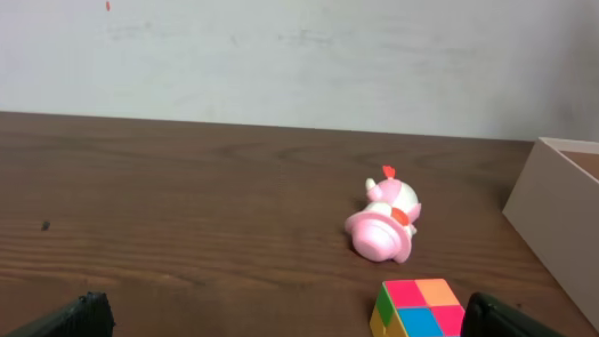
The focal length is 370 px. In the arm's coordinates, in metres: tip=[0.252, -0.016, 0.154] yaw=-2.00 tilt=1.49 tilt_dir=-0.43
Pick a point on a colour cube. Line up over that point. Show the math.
Colour cube: pixel (417, 319)
Going straight down, the gripper lands: below the picture
Offset right in the picture ~ 0.102 m
Offset up in the picture ~ 0.099 m
Picture right, in the arm's axes = (cos(yaw), sin(yaw)) = (cos(-2.00), sin(-2.00)) = (-0.416, -0.909)
Picture up, in the arm's axes = (-sin(yaw), cos(yaw)) = (0.909, -0.416)
Move = offset right * picture right + offset up * picture up = 0.102 * (-0.416, -0.909) + 0.099 * (0.909, -0.416) = (0.048, -0.134) m
New position = tip + move = (0.252, -0.016) + (0.048, -0.134) = (0.300, -0.150) m
Length of the move = sqrt(0.048**2 + (-0.134)**2) = 0.142 m
Lined up to begin with (within 0.02 m)? 0.142 >= 0.02, so no
